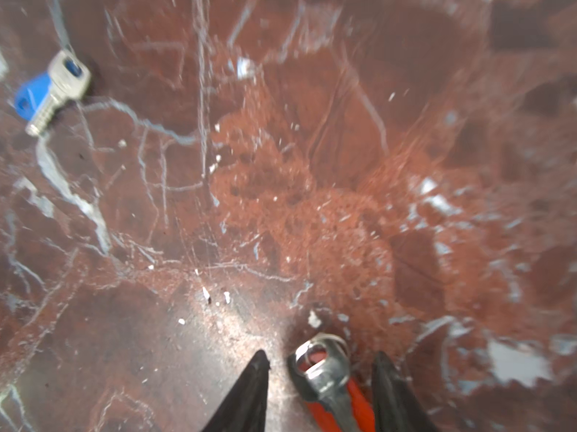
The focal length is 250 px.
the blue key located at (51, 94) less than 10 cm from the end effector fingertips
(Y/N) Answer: N
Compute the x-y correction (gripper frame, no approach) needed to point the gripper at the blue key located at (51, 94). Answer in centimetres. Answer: left by 15.5 cm / up by 8.5 cm
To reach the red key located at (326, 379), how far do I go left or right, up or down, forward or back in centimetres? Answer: right by 0.5 cm / down by 1.0 cm / back by 0.0 cm
